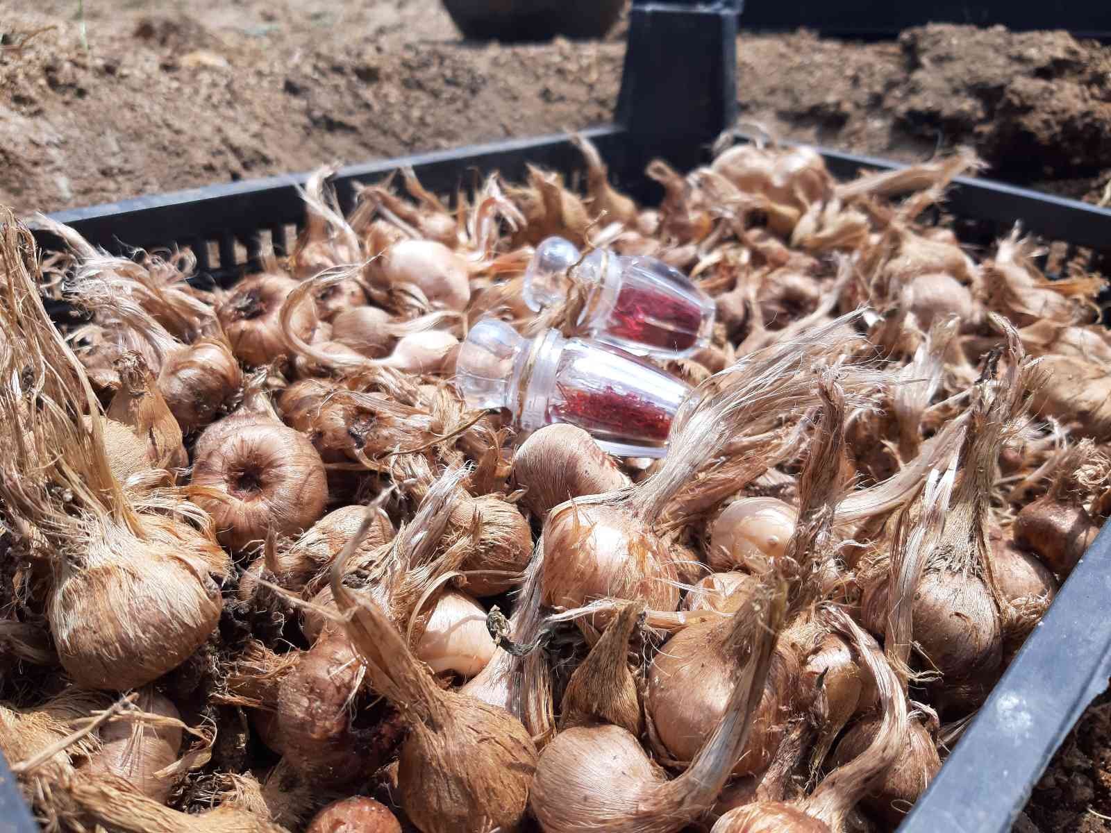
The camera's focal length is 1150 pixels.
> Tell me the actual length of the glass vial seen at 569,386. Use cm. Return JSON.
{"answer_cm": 5.1}
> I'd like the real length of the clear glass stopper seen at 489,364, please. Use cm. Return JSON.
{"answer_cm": 2.2}
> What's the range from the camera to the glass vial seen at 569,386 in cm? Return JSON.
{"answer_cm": 26.2}
